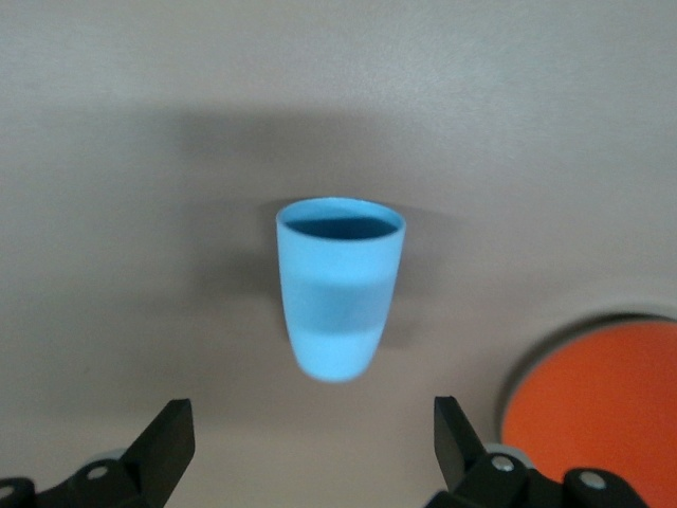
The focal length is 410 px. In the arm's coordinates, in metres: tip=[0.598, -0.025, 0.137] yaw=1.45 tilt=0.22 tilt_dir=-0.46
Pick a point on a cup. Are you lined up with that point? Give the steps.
Cup: pixel (339, 287)
Where the gripper would land: (330, 317)
Error right in the picture ≈ 0.006 m
Error up in the picture ≈ 0.020 m
Picture right, in the arm's axes = (cos(yaw), sin(yaw)) = (cos(1.45), sin(1.45)) = (0.121, 0.993)
Picture up, in the arm's axes = (-sin(yaw), cos(yaw)) = (-0.993, 0.121)
Move = error right * picture right + error up * picture up = 0.006 * (0.121, 0.993) + 0.020 * (-0.993, 0.121) = (-0.019, 0.008) m
New position = tip + move = (0.598, -0.025) + (-0.019, 0.008) = (0.579, -0.017) m
Distance to move = sqrt((-0.019)^2 + 0.008^2) = 0.021 m
Lined up (within 0.02 m)? 0.021 >= 0.02, so no
